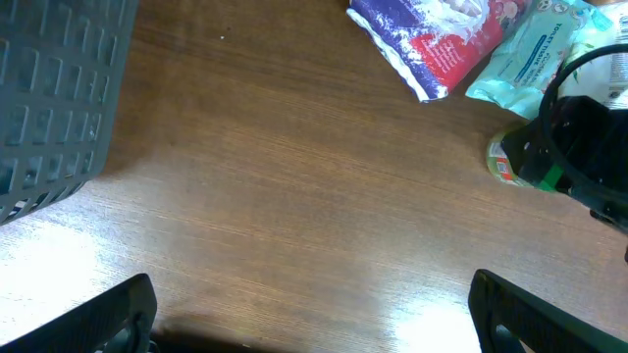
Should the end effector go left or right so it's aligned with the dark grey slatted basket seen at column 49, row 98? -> It's left for the dark grey slatted basket seen at column 49, row 98.
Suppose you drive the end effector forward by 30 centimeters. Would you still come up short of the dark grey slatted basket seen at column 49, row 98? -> No
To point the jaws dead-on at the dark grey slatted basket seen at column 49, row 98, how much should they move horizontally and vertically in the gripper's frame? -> Aligning the claw with the dark grey slatted basket seen at column 49, row 98 in the gripper's frame takes 19.4 centimeters left and 2.2 centimeters up.
